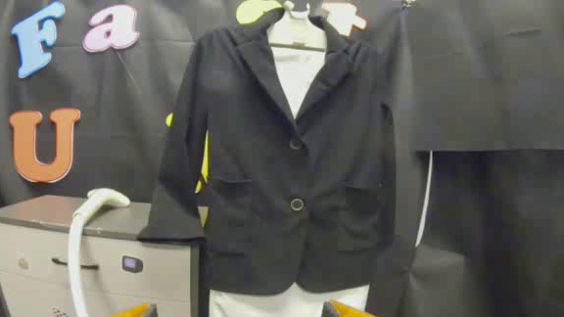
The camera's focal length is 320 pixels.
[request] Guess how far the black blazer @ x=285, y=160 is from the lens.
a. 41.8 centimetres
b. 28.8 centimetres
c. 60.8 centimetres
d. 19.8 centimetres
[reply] c
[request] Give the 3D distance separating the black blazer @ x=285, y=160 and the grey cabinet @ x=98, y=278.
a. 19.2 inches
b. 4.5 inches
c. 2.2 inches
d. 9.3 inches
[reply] a
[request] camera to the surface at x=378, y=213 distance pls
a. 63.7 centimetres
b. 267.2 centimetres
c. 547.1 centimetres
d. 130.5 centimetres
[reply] a
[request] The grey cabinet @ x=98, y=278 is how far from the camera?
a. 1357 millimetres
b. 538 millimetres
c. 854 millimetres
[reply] b
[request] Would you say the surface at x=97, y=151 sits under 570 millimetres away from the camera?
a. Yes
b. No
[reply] b
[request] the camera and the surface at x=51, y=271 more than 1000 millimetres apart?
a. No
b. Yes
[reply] a
